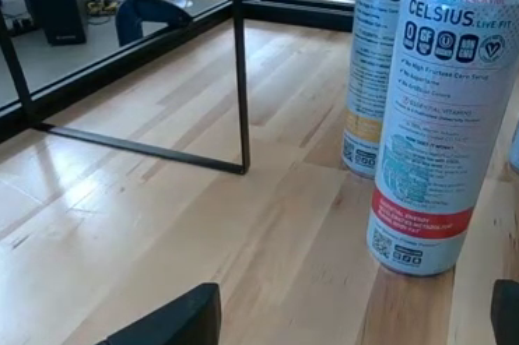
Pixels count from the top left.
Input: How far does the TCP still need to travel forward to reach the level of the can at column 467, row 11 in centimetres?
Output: 9.3
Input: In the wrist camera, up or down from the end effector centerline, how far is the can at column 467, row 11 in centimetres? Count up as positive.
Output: 7.4
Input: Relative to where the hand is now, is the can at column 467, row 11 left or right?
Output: right
